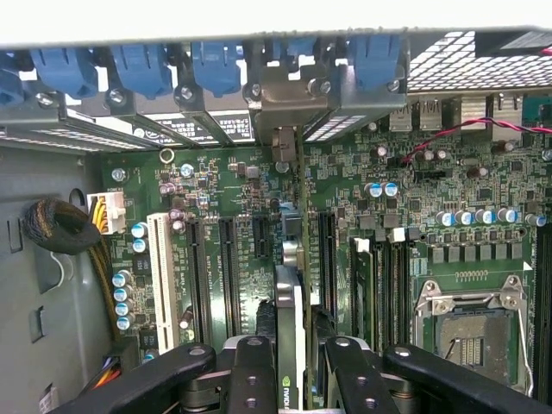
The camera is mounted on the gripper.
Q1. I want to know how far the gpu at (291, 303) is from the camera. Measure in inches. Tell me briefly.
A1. The gpu at (291, 303) appears at a camera distance of 5.6in.

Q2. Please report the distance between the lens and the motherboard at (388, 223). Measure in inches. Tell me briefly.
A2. Along the camera's viewing axis, the motherboard at (388, 223) is 8.3in out.

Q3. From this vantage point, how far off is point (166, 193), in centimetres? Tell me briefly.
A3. The distance between the lens and point (166, 193) is 20.3cm.

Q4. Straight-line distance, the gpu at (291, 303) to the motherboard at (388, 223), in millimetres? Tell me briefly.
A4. The motherboard at (388, 223) lies at a distance from the gpu at (291, 303) of about 98mm.

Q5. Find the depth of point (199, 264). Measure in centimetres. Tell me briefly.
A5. From the lens, point (199, 264) is about 21.3cm away.

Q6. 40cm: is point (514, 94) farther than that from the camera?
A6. No.

